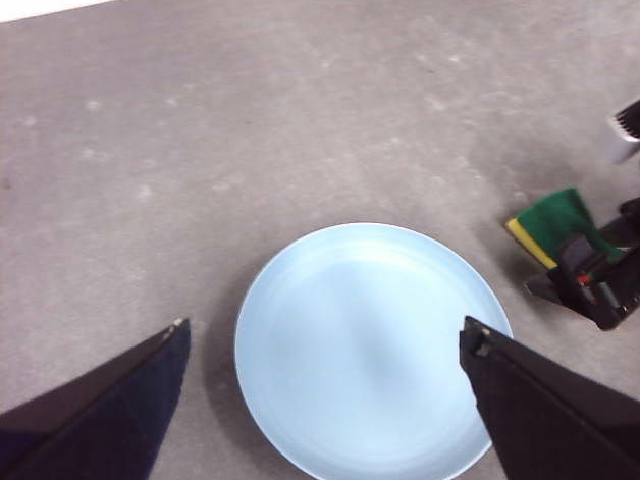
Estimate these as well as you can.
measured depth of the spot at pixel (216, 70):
0.542 m
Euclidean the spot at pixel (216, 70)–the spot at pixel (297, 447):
0.423 m
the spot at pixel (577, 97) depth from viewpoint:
0.527 m
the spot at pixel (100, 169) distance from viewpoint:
0.453 m
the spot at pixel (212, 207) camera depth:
0.429 m
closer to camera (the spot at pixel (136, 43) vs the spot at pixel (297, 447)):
the spot at pixel (297, 447)
